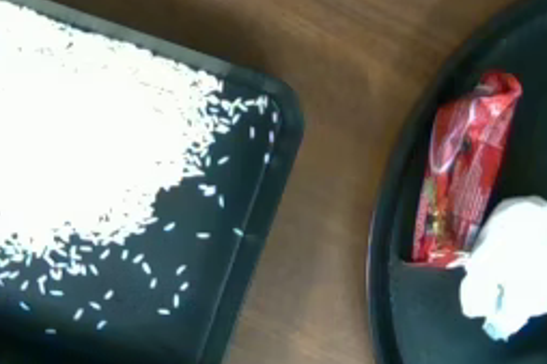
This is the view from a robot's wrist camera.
Should the white napkin at pixel (530, 263) be moved right or left so that it lands in the horizontal middle of the photo? left
Is the red snack wrapper over 0.07 m wide? no
Should the red snack wrapper go left or right if it is to be horizontally centred in this photo? left
